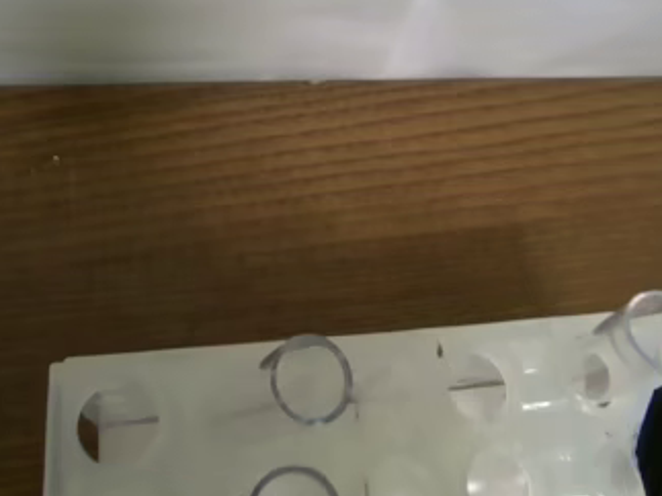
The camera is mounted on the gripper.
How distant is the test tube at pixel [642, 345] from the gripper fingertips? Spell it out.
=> eight centimetres
